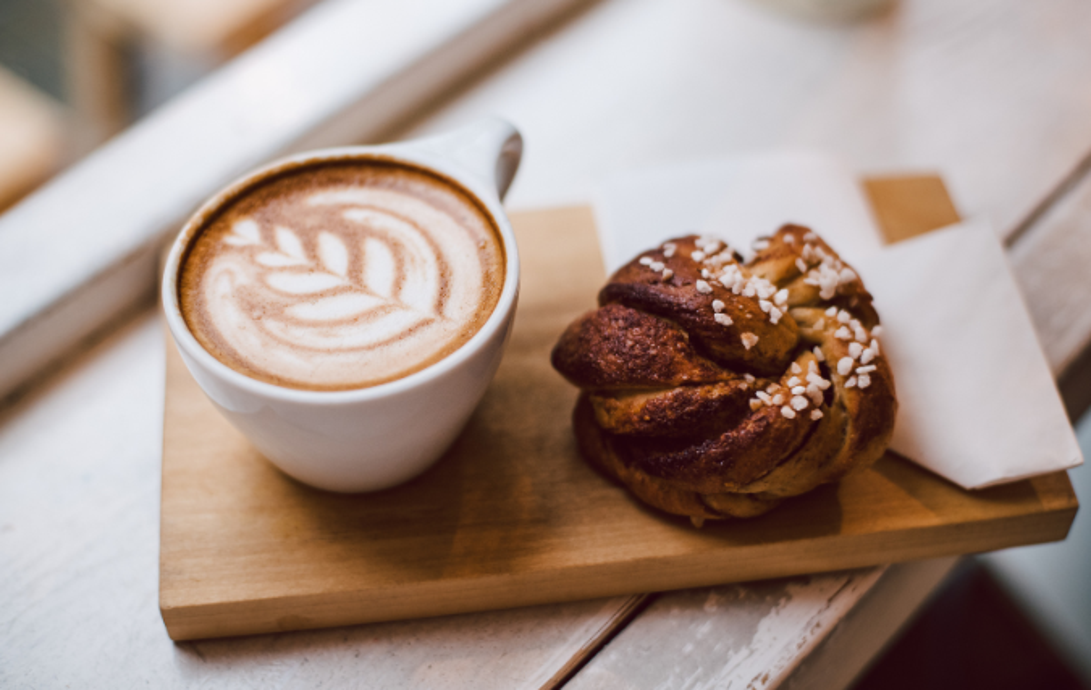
Please tell me the depth of the braided pastry at x=731, y=374 as seen from the camera. Give it in centimetres. Roughly is fine.
Answer:
29 cm.
How far is the wooden serving board at x=529, y=495 from where the picture was taken? Give it in centimetres. Roughly is fine.
Answer:
31 cm.
distance from camera to the spot at x=1067, y=257? Give it in centimetres. Roughly is fine.
Answer:
40 cm.
